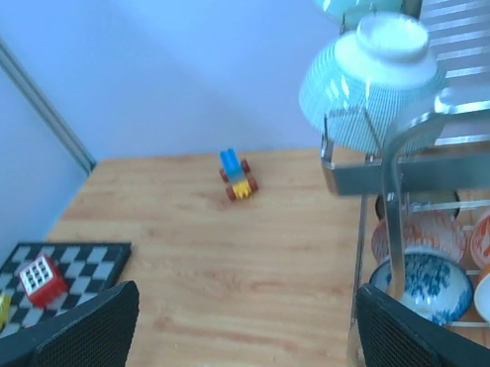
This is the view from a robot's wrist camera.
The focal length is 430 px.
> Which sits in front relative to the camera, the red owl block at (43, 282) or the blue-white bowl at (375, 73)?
blue-white bowl
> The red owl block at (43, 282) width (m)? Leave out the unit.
0.070
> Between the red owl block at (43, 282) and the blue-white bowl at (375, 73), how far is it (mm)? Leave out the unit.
725
